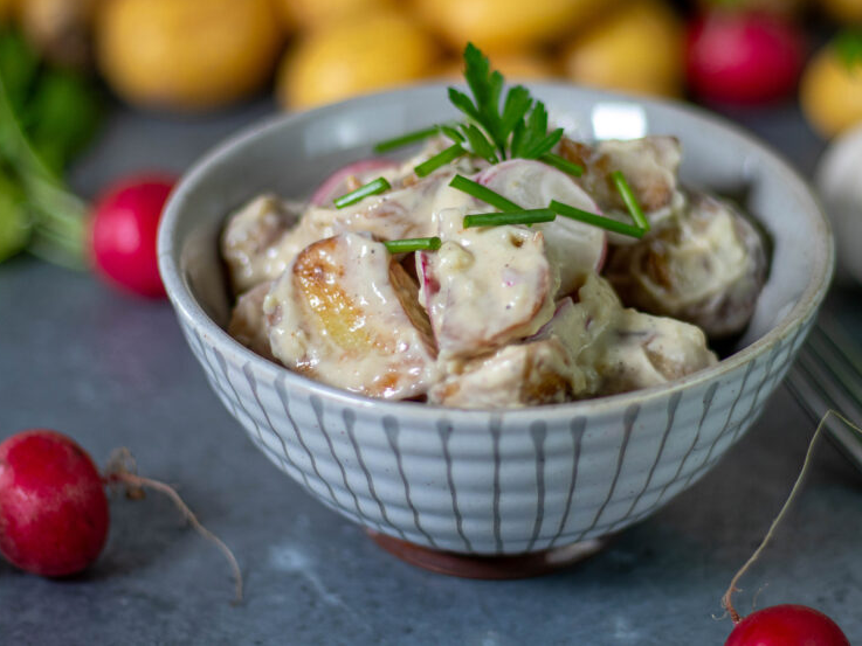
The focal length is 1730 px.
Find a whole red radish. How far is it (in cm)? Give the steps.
Position in the image: (43, 502)
Opposite edges: (12, 436), (76, 572)
Apparent span = √((76 - 12)² + (572 - 436)²) = 150 px
Real span ≈ 3.0 cm
Depth = focal length × real span / apparent span = 1730 × 3.0 / 150 = 34.6 cm
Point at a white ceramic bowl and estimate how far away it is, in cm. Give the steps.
Position in the image: (494, 447)
Opposite edges: (187, 338), (791, 356)
Apparent span = √((791 - 187)² + (356 - 338)²) = 604 px
Real span ≈ 11.0 cm
Depth = focal length × real span / apparent span = 1730 × 11.0 / 604 = 31.5 cm
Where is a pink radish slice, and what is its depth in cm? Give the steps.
Position in the image: (560, 231)
Opposite edges: (510, 159), (597, 272)
Apparent span = √((597 - 510)² + (272 - 159)²) = 143 px
Real span ≈ 2.7 cm
Depth = focal length × real span / apparent span = 1730 × 2.7 / 143 = 32.7 cm
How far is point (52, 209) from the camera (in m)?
0.489
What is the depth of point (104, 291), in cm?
46.7
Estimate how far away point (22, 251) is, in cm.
48.8
